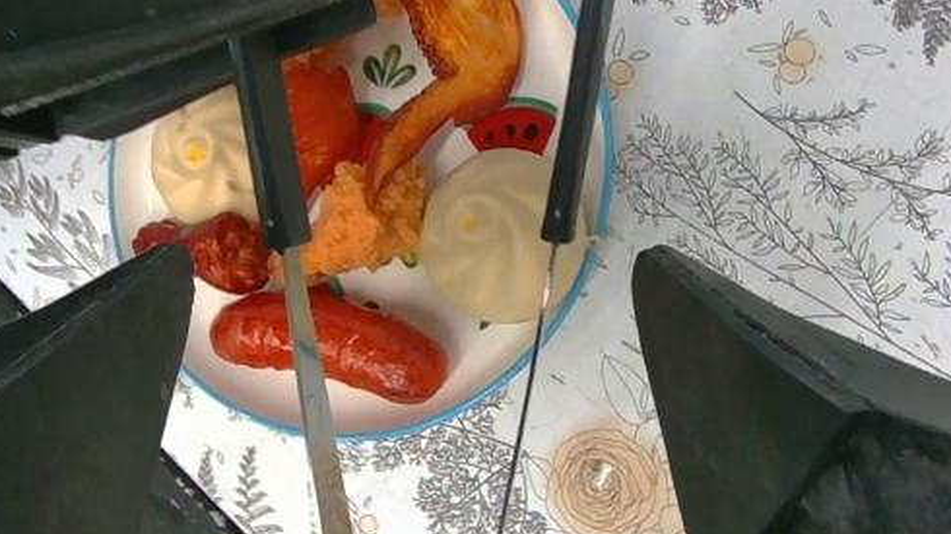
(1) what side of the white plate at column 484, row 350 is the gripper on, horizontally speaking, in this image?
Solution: left
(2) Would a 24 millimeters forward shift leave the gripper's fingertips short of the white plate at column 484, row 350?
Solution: Yes.
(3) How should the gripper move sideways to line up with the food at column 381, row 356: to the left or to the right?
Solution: left
